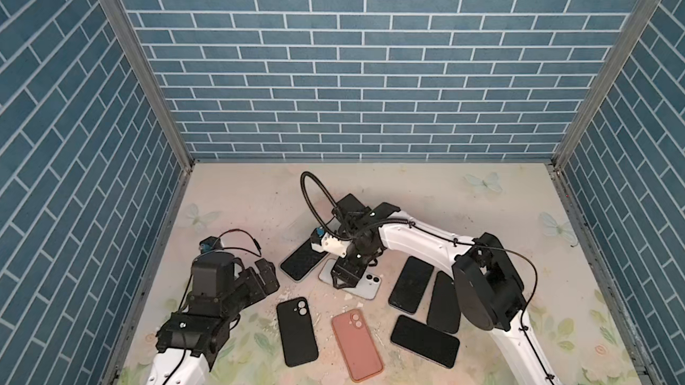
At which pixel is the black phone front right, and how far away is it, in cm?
(438, 346), 87.0 cm
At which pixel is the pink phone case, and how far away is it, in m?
(363, 361), 0.850 m
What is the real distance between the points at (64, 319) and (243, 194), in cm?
53.2
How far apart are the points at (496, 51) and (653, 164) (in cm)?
44.6
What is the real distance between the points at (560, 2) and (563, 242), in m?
0.599
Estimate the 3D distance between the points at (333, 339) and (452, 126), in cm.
69.1
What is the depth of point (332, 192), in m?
1.154
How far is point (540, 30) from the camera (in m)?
0.944
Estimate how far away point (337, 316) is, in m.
0.920
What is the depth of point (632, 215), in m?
0.951
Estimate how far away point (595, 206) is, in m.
1.099
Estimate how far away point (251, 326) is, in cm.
90.1
